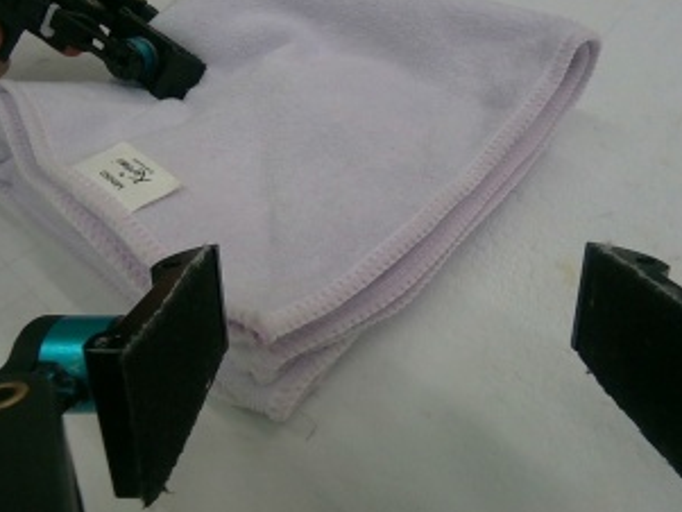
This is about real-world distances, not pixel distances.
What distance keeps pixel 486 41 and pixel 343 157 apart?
73mm

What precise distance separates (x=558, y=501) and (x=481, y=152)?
10.3 cm

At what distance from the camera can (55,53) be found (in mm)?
300

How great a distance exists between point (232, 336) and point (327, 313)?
0.025m

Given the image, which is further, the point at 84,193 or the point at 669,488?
the point at 84,193

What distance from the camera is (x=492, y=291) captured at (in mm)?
161

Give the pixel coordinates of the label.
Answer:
[128,175]

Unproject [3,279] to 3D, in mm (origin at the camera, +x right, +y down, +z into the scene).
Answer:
(-124, 9, 182)

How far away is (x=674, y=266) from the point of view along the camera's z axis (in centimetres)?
16.1

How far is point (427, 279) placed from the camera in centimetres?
15.9

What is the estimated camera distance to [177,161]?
0.579ft

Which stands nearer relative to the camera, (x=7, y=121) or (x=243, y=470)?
(x=243, y=470)

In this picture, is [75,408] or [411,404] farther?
[411,404]

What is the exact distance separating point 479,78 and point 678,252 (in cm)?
9.5

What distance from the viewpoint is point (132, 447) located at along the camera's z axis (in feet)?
0.215

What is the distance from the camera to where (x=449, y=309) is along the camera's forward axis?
0.158 m

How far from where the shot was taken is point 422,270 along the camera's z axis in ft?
0.495

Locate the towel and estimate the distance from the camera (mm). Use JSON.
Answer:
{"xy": [322, 189], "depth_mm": 173}

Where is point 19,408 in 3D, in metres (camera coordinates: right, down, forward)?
(-0.036, 0.017, 0.056)
